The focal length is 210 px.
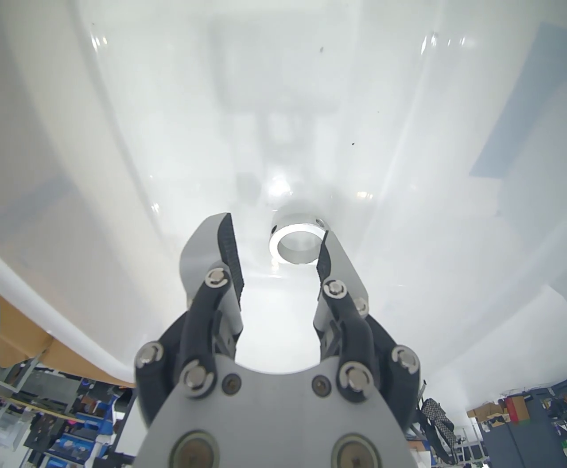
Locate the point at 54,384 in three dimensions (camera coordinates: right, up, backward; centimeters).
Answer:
(-323.2, -213.7, -272.4)

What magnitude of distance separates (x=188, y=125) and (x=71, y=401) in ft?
15.848

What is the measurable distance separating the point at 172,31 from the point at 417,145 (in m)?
0.145

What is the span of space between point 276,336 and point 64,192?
11.19 inches

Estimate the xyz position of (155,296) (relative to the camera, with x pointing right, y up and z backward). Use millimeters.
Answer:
(-147, -72, -254)

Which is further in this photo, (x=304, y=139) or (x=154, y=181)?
(x=154, y=181)

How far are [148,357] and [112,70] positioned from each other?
0.479ft

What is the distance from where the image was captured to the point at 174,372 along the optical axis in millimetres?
67

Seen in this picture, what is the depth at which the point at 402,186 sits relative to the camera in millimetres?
140

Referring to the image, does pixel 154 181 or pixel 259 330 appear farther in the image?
pixel 259 330

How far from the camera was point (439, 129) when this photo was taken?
0.115 m

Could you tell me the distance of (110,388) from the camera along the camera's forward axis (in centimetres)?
261.7

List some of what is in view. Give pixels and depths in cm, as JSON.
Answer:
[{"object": "metal collar", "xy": [297, 222], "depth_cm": 15.1}]

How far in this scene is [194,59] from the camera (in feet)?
0.340

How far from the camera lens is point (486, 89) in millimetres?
100

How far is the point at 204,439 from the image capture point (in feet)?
0.154

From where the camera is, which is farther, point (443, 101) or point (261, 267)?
point (261, 267)

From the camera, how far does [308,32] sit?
94 mm
